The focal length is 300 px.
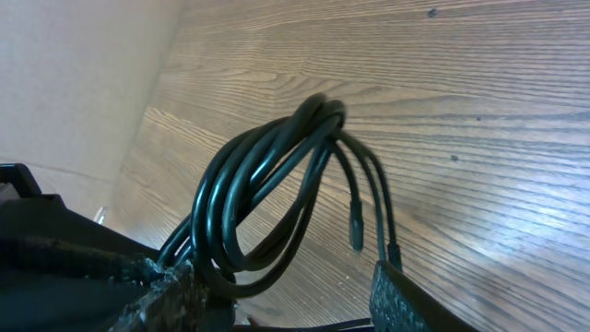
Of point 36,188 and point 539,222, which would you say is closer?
point 36,188

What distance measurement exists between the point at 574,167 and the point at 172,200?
567 mm

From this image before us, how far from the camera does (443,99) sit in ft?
0.941

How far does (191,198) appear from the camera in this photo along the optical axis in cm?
53.1

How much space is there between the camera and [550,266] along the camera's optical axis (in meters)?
0.208

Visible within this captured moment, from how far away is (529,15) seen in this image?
0.843ft

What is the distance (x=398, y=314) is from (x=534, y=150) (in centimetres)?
23.1

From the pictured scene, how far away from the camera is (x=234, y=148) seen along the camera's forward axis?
0.095 meters

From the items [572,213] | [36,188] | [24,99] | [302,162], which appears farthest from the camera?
[24,99]

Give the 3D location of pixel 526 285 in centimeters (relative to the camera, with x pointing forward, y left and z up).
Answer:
(21.4, -16.9, -8.7)

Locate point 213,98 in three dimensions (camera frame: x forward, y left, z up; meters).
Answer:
(0.574, 0.152, 0.126)

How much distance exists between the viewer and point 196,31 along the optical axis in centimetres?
71.1

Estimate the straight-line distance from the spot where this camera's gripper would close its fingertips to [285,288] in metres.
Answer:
0.277

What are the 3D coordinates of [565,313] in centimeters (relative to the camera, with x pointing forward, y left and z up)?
(19.8, -18.1, -9.9)

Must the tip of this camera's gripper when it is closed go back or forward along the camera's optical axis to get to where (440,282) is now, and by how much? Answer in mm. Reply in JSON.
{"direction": "forward", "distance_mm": 154}

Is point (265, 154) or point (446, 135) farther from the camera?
point (446, 135)

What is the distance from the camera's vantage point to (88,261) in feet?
0.313

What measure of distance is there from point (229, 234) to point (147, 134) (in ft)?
2.441

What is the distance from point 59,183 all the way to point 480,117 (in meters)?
0.861

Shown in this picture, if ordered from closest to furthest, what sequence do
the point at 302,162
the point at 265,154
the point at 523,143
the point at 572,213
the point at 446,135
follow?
the point at 265,154 < the point at 572,213 < the point at 523,143 < the point at 446,135 < the point at 302,162

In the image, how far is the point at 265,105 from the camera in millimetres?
462

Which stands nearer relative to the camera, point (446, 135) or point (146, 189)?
point (446, 135)

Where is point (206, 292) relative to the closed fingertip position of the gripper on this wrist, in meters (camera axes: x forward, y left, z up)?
(-0.003, 0.026, -0.005)

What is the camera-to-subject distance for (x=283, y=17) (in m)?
0.492

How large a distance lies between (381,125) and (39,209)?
0.960 feet

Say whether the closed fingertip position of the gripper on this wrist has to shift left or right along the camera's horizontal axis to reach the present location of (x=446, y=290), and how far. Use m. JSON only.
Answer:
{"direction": "right", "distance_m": 0.127}

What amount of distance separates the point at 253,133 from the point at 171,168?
1.861 ft
